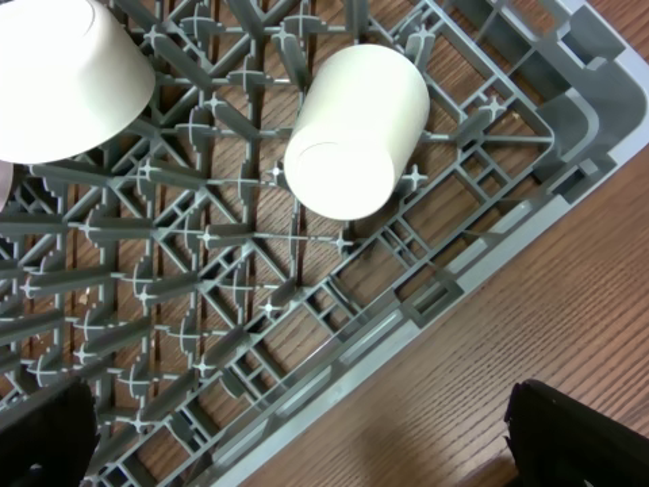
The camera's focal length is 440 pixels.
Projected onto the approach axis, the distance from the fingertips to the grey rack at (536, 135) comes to 229 millimetres.
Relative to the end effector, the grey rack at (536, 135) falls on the right.
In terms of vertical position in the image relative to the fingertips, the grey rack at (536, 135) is further up.
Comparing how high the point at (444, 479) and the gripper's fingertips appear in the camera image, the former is lower.
